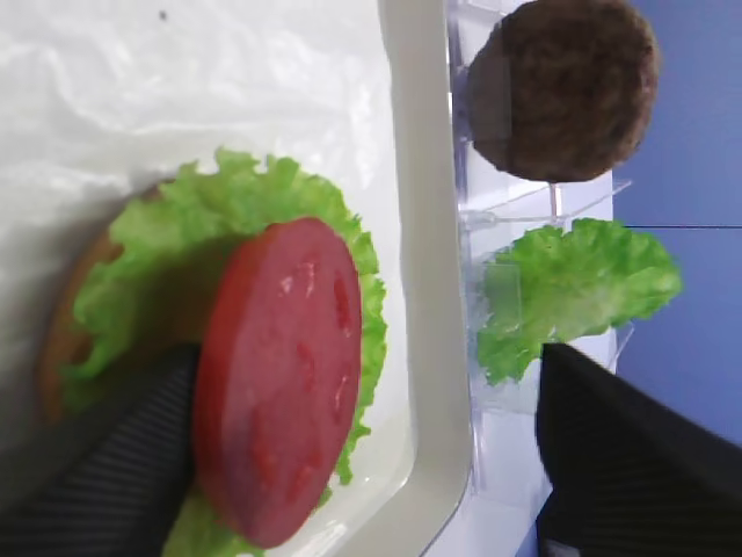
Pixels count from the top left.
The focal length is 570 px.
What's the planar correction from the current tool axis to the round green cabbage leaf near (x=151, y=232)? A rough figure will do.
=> left by 5 centimeters and up by 3 centimeters
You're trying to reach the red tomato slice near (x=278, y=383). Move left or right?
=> left
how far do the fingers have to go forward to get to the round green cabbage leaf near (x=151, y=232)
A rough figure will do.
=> roughly 2 centimeters
